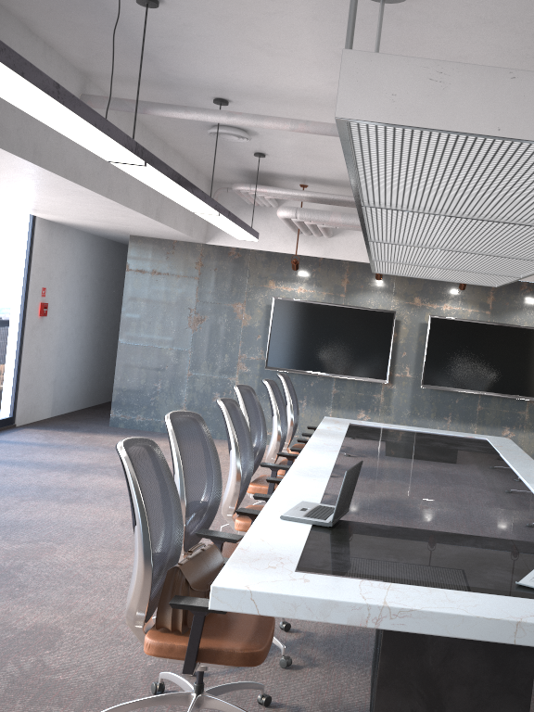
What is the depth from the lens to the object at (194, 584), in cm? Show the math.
Edges: (207, 540), (164, 629)
Real span across the line of sight: about 40.0 cm
Span in the image = sqrt((207 - 164)^2 + (629 - 540)^2) = 99 px
Focal length: about 820 px
Distance = focal length * real span / span in the image = 820 * 40.0 / 99 = 331.3 cm
